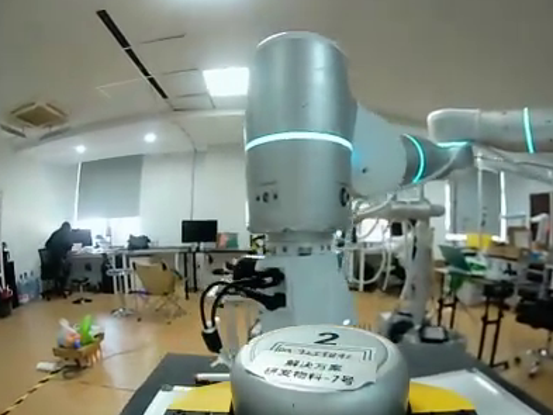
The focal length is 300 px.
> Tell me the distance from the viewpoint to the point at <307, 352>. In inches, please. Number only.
3.0
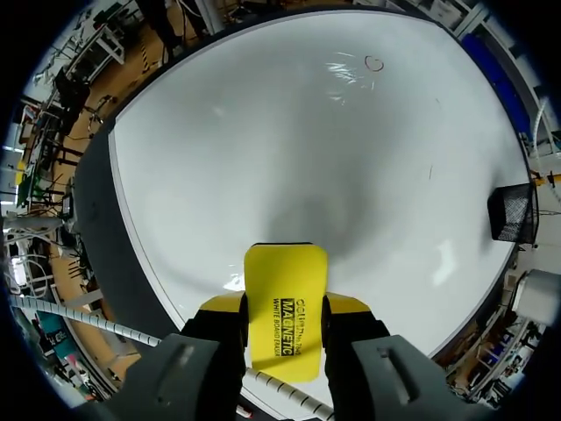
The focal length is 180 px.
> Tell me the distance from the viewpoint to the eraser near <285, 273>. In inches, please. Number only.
3.8
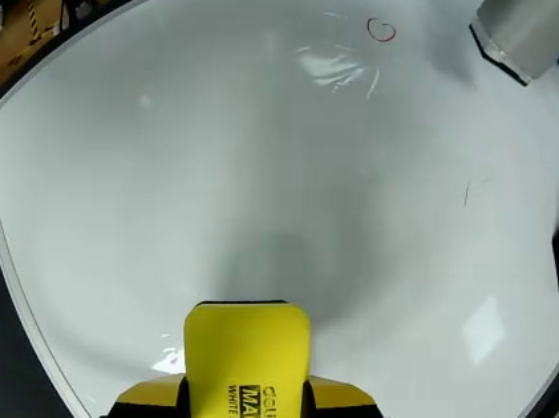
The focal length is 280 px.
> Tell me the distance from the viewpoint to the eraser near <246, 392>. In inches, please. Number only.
3.3
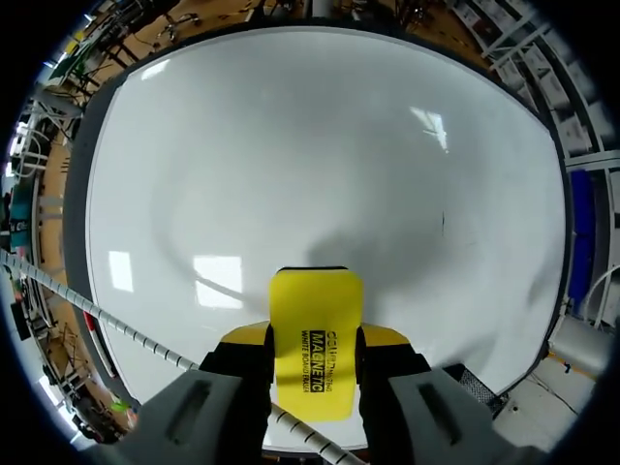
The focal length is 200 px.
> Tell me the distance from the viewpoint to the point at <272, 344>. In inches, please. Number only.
3.5
